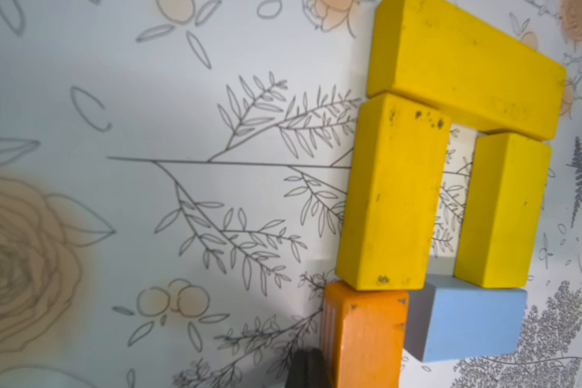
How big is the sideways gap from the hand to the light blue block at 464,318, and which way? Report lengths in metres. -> Should be 0.064 metres right.
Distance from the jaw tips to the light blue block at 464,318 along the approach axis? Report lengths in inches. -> 0.6 inches in the pointing direction.
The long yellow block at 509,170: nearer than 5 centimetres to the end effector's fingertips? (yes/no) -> no
